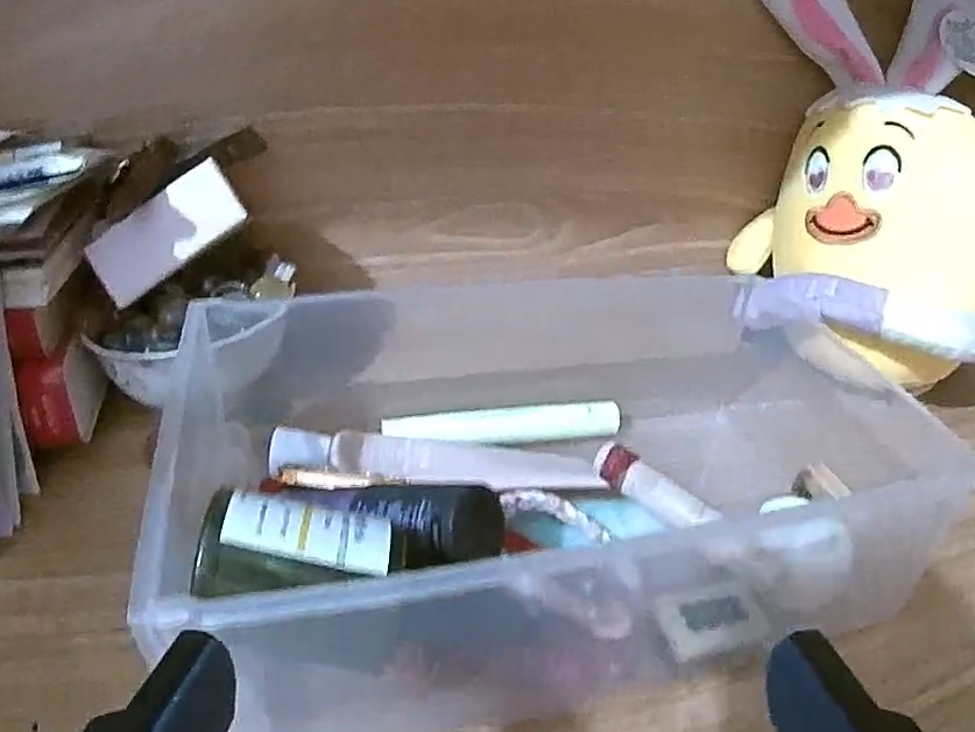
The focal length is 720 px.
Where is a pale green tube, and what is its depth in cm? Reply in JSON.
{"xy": [503, 422], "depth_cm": 31.2}
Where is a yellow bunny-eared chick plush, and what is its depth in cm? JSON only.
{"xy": [888, 262], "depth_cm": 32.1}
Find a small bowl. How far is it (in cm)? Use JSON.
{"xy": [141, 368], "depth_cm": 28.3}
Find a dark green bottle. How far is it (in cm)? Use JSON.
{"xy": [340, 533], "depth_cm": 17.5}
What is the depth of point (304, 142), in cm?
34.6
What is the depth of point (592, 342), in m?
0.321
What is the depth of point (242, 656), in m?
0.151
